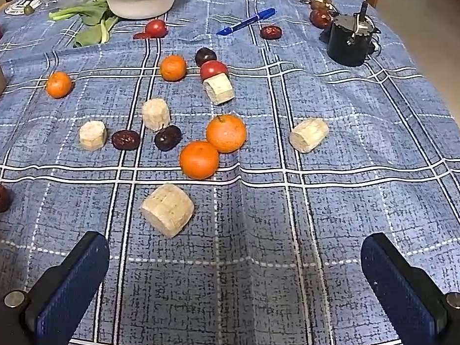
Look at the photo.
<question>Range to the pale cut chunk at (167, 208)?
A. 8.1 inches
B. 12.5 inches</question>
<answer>A.</answer>
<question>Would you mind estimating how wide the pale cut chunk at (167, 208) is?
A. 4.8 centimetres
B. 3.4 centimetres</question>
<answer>B.</answer>
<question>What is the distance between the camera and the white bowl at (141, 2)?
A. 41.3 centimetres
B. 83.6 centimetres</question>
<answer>A.</answer>
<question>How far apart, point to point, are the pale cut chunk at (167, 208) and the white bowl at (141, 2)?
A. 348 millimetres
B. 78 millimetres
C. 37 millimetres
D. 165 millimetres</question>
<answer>A.</answer>
